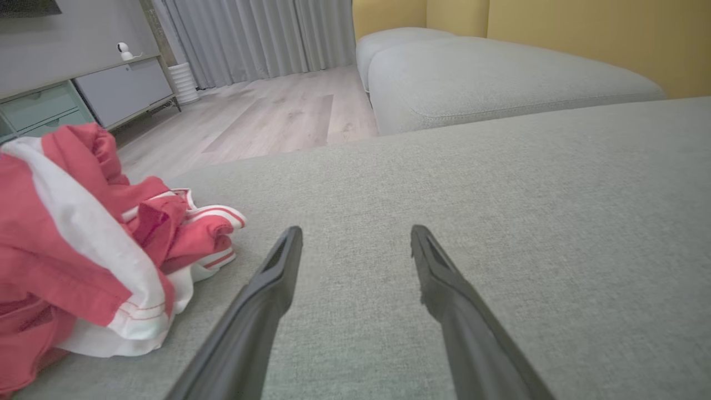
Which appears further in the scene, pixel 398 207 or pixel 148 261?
pixel 398 207

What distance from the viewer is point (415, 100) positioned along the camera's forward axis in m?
0.614

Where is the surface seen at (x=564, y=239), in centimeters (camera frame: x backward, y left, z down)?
(-17.2, -13.4, 1.7)

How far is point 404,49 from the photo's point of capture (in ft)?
3.732

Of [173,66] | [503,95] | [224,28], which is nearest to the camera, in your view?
[503,95]

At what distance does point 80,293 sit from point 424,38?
1.560 m

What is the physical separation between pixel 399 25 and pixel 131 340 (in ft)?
9.181

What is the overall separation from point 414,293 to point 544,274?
76mm

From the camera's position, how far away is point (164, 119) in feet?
7.665

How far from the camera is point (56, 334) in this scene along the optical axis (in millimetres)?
151

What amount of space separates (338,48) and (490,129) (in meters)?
3.413

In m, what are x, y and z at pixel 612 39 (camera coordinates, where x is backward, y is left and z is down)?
(-0.662, -0.666, -0.451)

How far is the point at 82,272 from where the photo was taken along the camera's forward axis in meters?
0.157

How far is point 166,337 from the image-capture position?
16.4cm

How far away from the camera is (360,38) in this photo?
2.427m

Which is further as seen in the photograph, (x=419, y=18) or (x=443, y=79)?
(x=419, y=18)

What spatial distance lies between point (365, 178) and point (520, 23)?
1.244 metres

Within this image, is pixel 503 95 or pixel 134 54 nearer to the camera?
pixel 503 95

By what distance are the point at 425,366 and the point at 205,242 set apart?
14.7 centimetres

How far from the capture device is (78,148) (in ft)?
0.593

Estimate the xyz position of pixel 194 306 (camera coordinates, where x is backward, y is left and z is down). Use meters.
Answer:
(-0.178, 0.107, 0.063)

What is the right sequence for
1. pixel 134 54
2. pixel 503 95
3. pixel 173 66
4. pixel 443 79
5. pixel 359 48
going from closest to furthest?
1. pixel 503 95
2. pixel 443 79
3. pixel 359 48
4. pixel 134 54
5. pixel 173 66

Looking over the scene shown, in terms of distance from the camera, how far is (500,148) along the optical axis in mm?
279
